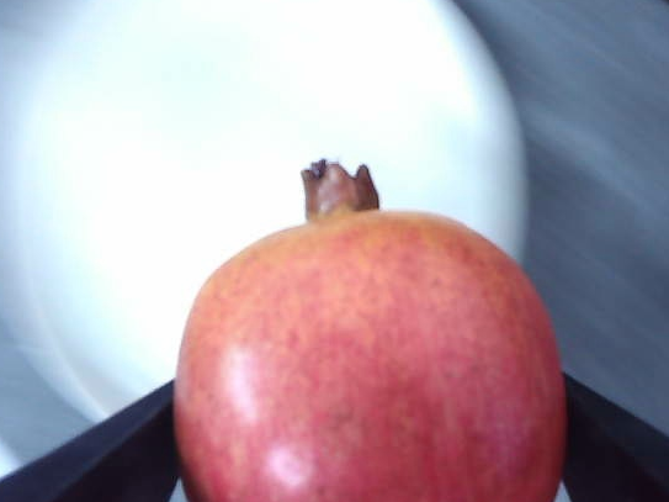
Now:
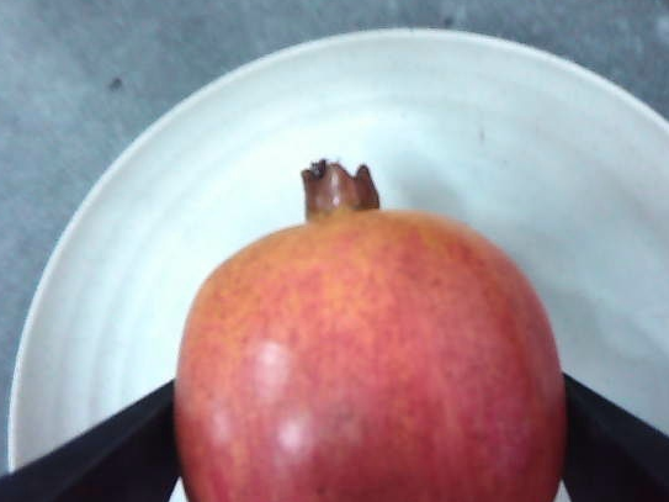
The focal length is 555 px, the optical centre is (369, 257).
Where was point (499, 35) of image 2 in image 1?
out of view
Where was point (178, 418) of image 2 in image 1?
on the gripper
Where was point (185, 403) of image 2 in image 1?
on the gripper
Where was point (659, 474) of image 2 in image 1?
on the gripper
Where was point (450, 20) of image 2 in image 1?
out of view
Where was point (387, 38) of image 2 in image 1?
out of view
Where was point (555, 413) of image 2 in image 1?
on the gripper
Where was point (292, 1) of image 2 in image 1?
out of view
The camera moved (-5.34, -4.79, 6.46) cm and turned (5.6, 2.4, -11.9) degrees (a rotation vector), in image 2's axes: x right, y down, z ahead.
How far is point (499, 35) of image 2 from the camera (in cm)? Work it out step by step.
In image 1: out of view, so can't triangulate
Depth ≈ 17.9 cm
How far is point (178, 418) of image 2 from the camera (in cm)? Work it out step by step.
In image 1: it moves with the camera, so can't triangulate
Depth ≈ 9.7 cm
